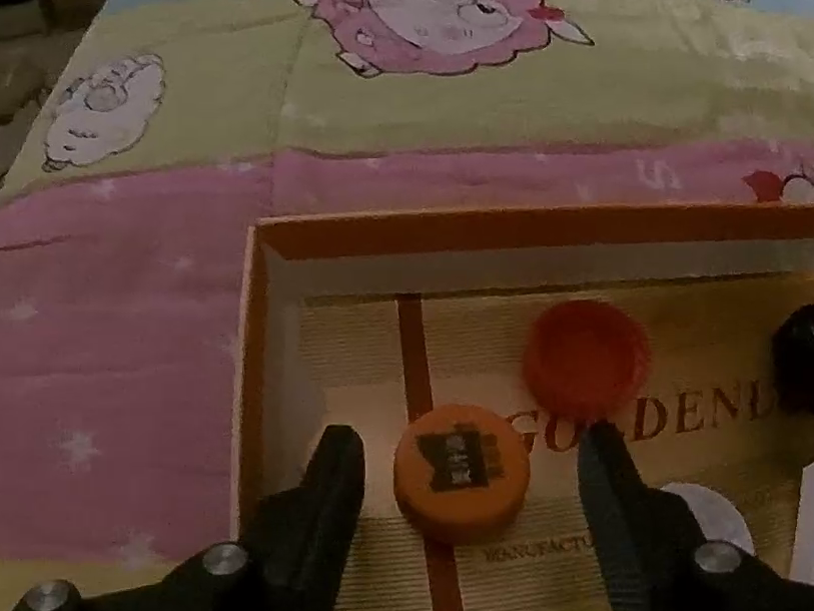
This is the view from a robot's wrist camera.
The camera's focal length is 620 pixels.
How broad is the orange cap located at (458, 460)? Measure in millimetres. Leave out the unit. Answer: 28
Do you know how wide the red cap located at (585, 361) is? Measure in millimetres. Leave out the unit. Answer: 31
Next, the distance between the red cap located at (585, 361) and the orange cap located at (458, 460). Measure in millimetres. Leave out the unit. Answer: 43
Quick one: the orange cap located at (458, 460) or the shallow orange-rimmed box located at (373, 321), which is farther out from the camera? Answer: shallow orange-rimmed box
